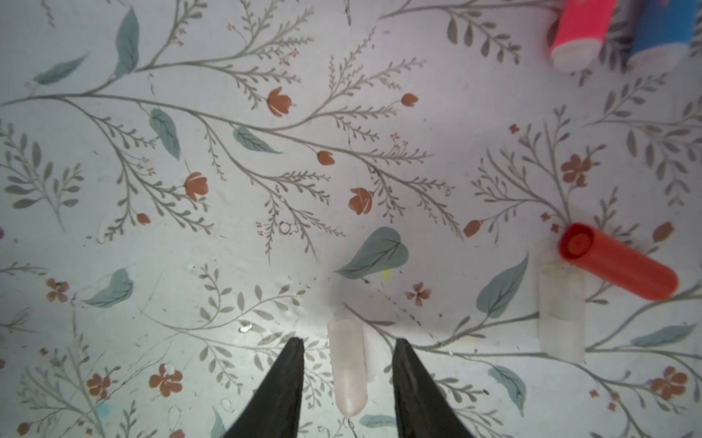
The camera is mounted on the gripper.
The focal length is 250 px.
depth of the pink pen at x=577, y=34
0.094 m
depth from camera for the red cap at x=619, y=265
0.099 m
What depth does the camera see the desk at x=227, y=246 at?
0.117 m
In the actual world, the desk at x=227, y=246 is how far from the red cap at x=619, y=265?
0.168 m
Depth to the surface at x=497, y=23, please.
0.106 m
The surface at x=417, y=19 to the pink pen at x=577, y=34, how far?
0.061 m
